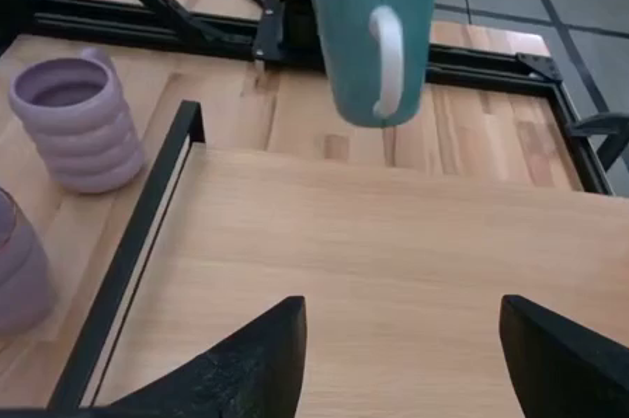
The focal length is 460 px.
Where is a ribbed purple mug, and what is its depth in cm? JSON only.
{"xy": [86, 156], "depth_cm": 41.2}
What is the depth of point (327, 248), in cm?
27.6
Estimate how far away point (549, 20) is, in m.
2.742
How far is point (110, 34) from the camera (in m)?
0.599
